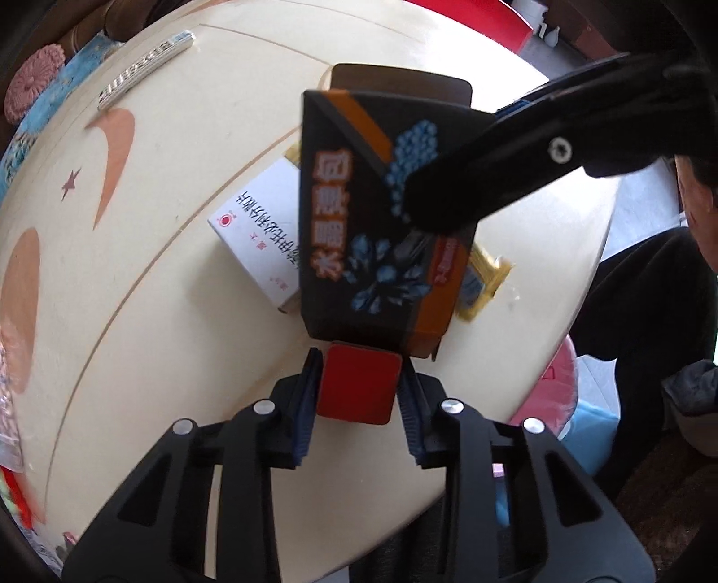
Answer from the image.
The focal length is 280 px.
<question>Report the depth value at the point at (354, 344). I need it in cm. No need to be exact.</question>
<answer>I'd say 10 centimeters.</answer>
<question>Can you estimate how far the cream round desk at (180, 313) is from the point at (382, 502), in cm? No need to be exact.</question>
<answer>Just about 15 centimeters.</answer>
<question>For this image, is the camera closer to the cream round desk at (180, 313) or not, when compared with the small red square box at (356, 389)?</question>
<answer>no</answer>
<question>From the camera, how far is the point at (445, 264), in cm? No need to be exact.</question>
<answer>The point at (445, 264) sits about 7 centimeters away.</answer>
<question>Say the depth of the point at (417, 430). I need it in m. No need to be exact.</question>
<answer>About 0.07 meters from the camera.</answer>
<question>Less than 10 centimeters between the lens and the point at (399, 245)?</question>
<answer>yes</answer>
